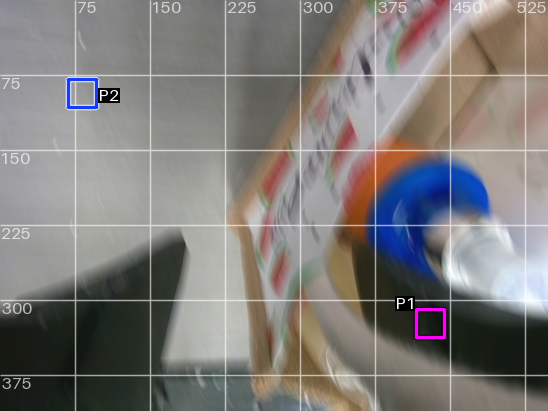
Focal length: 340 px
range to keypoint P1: 8 centimeters.
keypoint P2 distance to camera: 22 centimeters.
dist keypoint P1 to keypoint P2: 24 centimeters.
